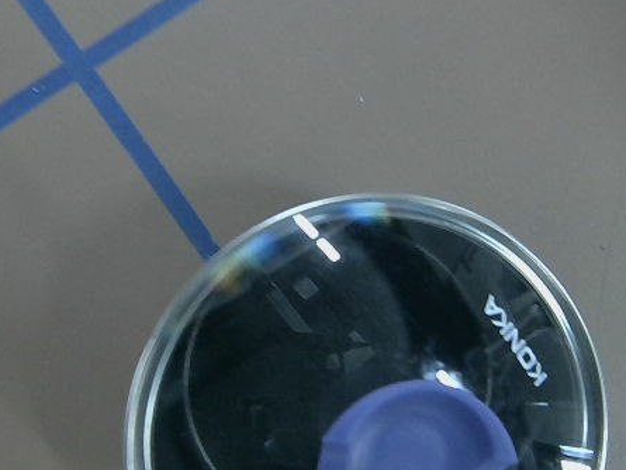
Prompt: Depth reading at the spot at pixel (539,183)? Tell me briefly.
Response: Roughly 33.5 centimetres from the viewpoint.

Prompt: Kindly provide the distance between the spot at pixel (78,192) and the spot at pixel (172,137). Tell me briefly.
Response: Looks like 5.1 centimetres.

Prompt: Estimate the distance between the camera and the spot at pixel (550,255). Tell me briefly.
Response: Roughly 33.6 centimetres from the viewpoint.

Prompt: From this vantage point, how far off is the spot at pixel (172,137)? Tell me briefly.
Response: 31.1 centimetres.

Prompt: Camera distance of the spot at pixel (448,216)? Tell me briefly.
Response: The spot at pixel (448,216) sits about 25.1 centimetres away.

Prompt: Report the depth value at the spot at pixel (543,249). Tell me briefly.
Response: The camera is 33.6 centimetres from the spot at pixel (543,249).

Prompt: Depth of the spot at pixel (618,73) from the viewer? Tell me briefly.
Response: Close to 34.0 centimetres.

